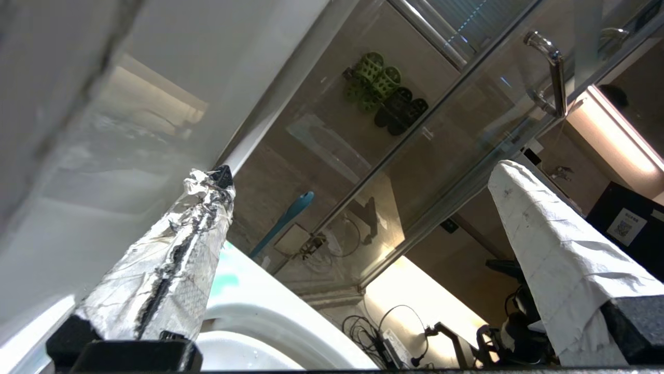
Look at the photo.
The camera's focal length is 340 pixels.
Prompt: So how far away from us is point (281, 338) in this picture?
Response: 0.406 m

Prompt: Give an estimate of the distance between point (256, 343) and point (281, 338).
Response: 0.031 m

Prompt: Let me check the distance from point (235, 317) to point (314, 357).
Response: 0.114 m

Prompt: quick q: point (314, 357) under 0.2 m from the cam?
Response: no

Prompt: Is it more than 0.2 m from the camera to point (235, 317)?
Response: yes

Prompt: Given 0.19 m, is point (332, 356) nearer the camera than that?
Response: no

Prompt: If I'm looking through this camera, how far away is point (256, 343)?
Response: 0.392 m

